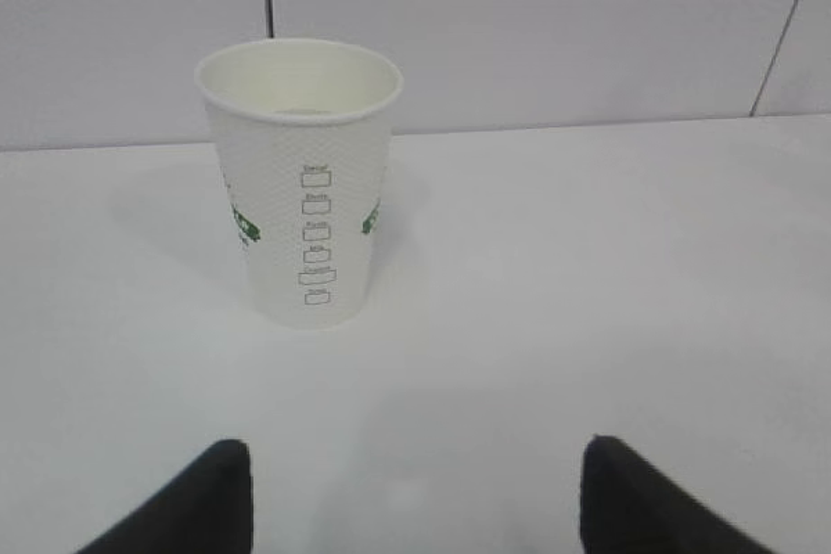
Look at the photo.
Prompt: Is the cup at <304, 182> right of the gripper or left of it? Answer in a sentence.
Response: The side of the gripper that the cup at <304, 182> is on is the left.

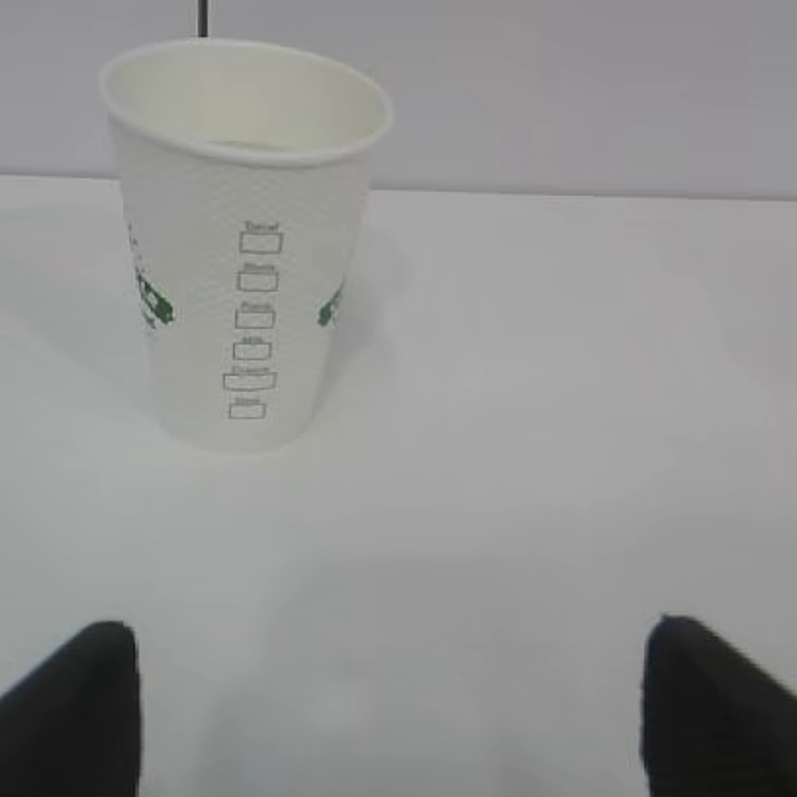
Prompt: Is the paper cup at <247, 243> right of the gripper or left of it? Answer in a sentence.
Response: The side of the gripper that the paper cup at <247, 243> is on is the left.

